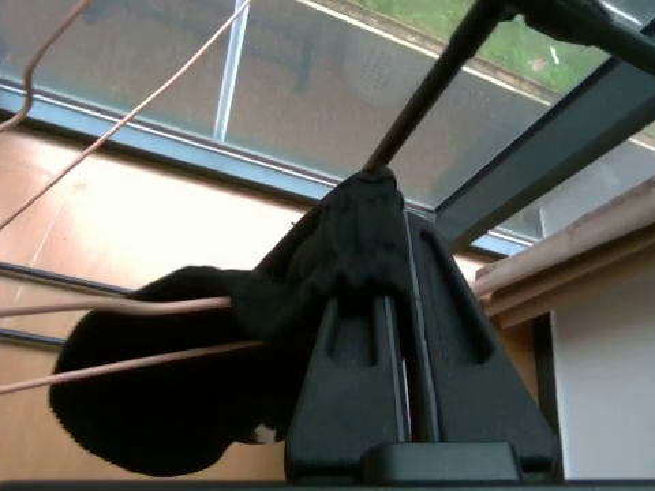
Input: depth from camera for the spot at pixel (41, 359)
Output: 1112mm
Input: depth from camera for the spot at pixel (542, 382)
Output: 1489mm
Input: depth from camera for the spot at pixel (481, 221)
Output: 1387mm
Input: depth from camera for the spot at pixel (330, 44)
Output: 1127mm
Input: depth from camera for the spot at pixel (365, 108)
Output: 1301mm
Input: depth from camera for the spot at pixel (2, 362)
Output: 1083mm
